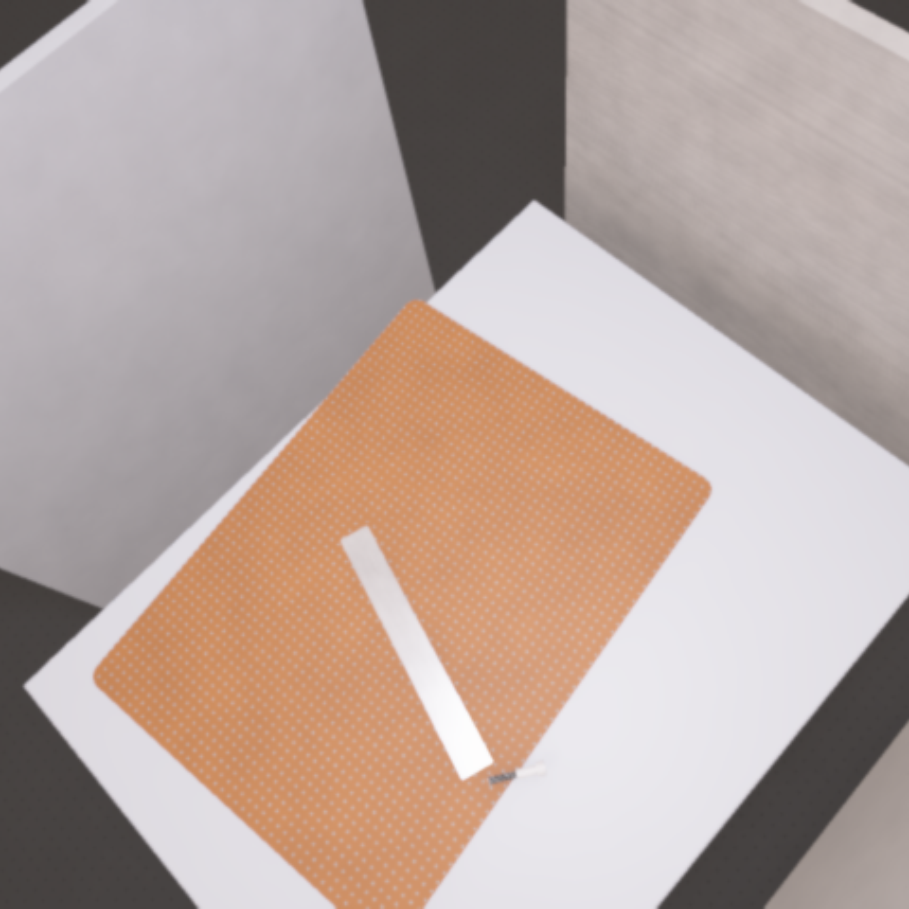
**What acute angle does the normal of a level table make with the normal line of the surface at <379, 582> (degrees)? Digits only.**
0

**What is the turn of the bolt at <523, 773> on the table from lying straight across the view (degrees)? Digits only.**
12

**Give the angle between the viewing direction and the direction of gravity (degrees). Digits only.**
22

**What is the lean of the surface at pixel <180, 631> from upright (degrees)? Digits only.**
90

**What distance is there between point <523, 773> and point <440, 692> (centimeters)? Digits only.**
10.2

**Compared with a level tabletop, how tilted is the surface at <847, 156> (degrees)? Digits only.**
90

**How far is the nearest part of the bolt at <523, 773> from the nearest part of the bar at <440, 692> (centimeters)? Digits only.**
0.9

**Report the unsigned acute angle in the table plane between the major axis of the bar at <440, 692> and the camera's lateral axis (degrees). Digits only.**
61

